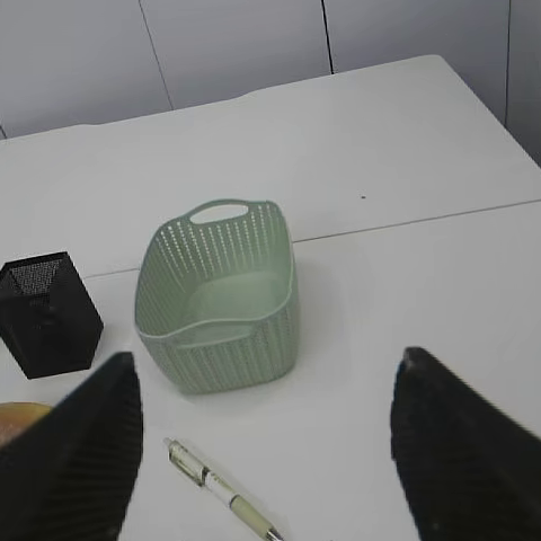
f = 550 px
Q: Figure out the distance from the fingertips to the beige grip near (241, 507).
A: 33.9 centimetres.
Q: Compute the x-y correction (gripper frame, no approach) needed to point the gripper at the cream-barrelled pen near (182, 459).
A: Left: 6.4 centimetres, down: 27.6 centimetres.
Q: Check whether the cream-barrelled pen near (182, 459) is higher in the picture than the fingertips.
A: No.
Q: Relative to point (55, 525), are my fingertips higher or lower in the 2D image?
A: Higher.
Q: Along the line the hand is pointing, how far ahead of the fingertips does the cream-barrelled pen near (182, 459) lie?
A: 25.1 centimetres.
